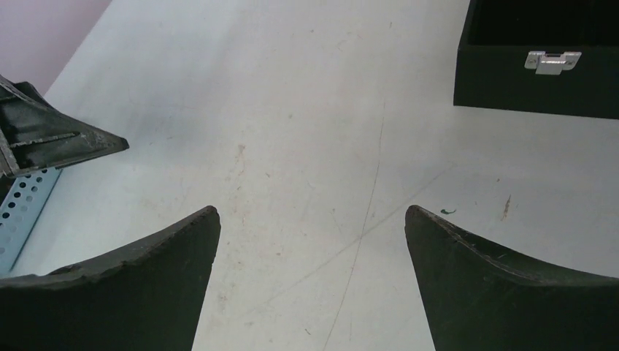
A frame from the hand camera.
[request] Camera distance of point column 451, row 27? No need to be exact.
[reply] It's about 35cm away.
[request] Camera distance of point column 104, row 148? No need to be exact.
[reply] It's about 30cm away.
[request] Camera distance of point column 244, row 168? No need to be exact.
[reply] It's about 37cm away.
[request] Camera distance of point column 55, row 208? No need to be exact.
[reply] It's about 45cm away.
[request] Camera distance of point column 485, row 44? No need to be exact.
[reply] It's about 28cm away.
